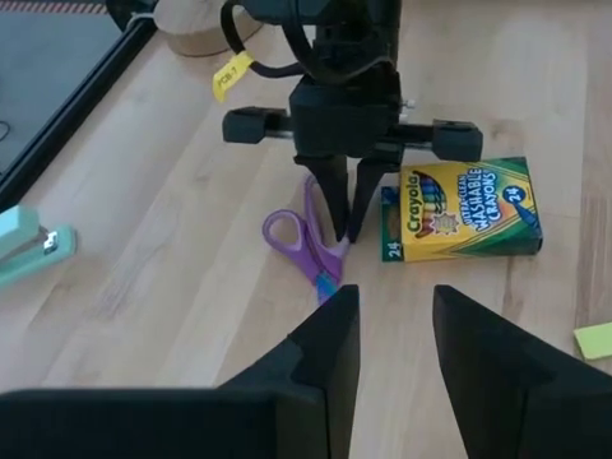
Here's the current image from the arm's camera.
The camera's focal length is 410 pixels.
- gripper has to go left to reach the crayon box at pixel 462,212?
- no
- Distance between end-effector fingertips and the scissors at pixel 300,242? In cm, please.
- 23.4 cm
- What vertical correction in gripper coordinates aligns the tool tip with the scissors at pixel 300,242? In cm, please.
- down: 6.6 cm
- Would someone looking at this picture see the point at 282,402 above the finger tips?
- no
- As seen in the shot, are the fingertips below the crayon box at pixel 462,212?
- yes
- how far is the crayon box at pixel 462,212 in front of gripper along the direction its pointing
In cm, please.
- 19.3 cm
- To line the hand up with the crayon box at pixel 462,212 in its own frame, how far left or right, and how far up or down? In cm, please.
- right: 6.4 cm and down: 3.3 cm
